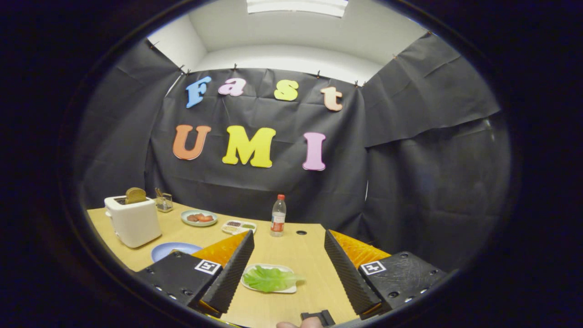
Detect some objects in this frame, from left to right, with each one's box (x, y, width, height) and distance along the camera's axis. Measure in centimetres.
1. colourful foam letter: [173, 125, 38, 35]; 88.6 cm
2. colourful foam letter: [186, 76, 25, 32]; 91.9 cm
3. colourful foam letter: [218, 78, 28, 19]; 100.1 cm
4. white plate: [221, 220, 36, 15]; 58.9 cm
5. colourful foam letter: [222, 126, 54, 42]; 100.0 cm
6. clear plastic bottle: [270, 194, 16, 43]; 62.9 cm
7. colourful foam letter: [274, 80, 25, 21]; 107.0 cm
8. colourful foam letter: [302, 132, 24, 39]; 105.0 cm
9. colourful foam letter: [321, 87, 22, 24]; 110.4 cm

